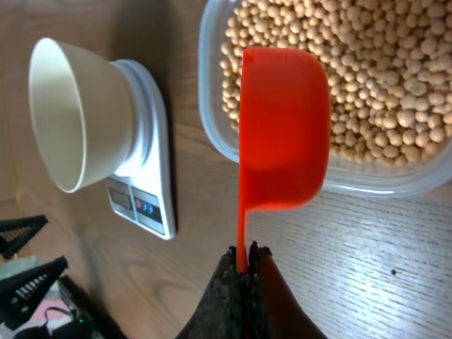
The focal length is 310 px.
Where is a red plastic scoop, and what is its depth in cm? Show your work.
Location: (284, 97)
Edges: (240, 159), (327, 161)
Apparent span = √((327 − 240)² + (161 − 159)²) = 87 px
Real span ≈ 2.7 cm
Depth = focal length × real span ÷ apparent span = 310 × 2.7 ÷ 87 = 9.6 cm
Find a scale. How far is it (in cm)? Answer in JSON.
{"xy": [138, 185], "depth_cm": 39.2}
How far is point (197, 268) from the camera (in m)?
0.38
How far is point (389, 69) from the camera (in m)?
0.16
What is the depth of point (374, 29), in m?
0.15
